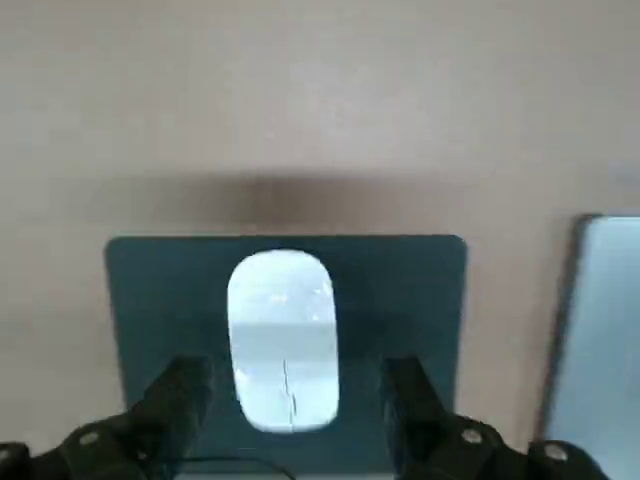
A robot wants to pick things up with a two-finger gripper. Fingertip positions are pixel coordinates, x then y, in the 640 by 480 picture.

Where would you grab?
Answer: [[221, 337], [355, 335]]

